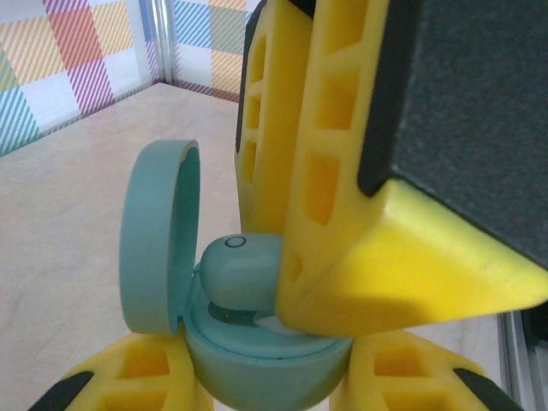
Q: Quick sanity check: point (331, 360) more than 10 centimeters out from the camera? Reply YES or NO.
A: NO
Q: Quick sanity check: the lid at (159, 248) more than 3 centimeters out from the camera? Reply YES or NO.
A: YES
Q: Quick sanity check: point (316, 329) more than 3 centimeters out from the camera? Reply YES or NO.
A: YES
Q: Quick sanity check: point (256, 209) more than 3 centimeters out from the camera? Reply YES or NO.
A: YES
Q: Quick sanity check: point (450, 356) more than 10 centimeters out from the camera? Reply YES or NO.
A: NO
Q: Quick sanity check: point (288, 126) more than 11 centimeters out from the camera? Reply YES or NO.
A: NO
